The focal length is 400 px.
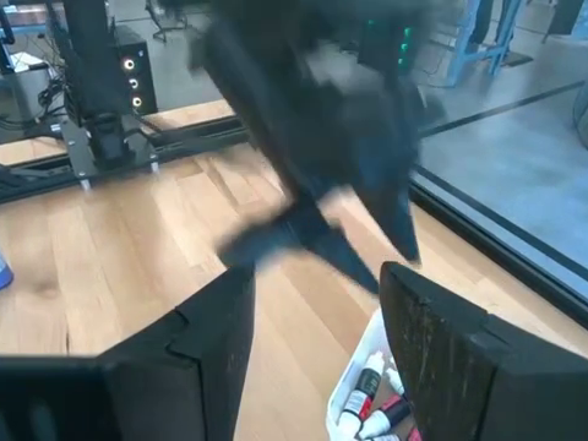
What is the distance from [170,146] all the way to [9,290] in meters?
0.331

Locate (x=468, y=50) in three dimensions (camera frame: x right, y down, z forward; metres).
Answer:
(1.464, -1.428, 3.353)

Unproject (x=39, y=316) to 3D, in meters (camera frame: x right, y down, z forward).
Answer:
(-0.272, 0.103, 0.408)

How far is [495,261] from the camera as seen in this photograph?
1.666 feet

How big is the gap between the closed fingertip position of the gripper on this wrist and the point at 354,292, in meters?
0.361

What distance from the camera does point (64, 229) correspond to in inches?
20.31

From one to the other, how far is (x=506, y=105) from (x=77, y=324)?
11.338 feet

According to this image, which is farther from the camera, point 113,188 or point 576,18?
point 576,18

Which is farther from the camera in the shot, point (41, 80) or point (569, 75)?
point (569, 75)

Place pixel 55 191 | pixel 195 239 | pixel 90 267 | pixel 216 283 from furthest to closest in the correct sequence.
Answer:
pixel 55 191, pixel 195 239, pixel 90 267, pixel 216 283

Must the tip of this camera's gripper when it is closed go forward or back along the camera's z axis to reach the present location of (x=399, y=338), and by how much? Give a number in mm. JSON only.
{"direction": "back", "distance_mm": 19}

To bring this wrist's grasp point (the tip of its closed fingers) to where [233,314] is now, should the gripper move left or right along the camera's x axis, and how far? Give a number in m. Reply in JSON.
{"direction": "left", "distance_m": 0.019}

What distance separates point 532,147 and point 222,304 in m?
3.067

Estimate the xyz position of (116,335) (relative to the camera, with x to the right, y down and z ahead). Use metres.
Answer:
(-0.182, 0.117, 0.397)

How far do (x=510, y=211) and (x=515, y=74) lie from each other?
2.016 metres

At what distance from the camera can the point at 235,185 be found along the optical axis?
0.616 meters

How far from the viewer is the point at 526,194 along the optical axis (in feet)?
7.373

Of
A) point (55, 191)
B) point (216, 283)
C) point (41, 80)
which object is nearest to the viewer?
point (216, 283)

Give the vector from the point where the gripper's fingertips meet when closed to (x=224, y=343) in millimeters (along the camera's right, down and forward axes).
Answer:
(-19, 5, -35)

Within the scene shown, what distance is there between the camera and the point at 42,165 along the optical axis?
1.962 ft

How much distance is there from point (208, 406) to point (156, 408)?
23 mm

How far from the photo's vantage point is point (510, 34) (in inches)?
130.74

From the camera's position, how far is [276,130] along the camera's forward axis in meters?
0.225

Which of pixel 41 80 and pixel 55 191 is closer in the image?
pixel 55 191

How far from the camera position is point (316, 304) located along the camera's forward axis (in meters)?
0.442

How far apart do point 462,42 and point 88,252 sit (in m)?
3.610

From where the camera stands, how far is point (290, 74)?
20.6cm
